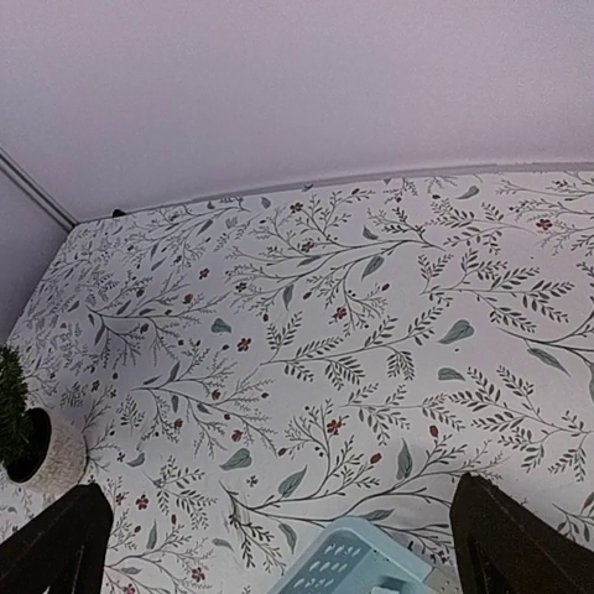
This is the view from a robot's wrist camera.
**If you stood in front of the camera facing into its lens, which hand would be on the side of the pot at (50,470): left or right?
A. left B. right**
B

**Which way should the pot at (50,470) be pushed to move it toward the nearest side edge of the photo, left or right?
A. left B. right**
A

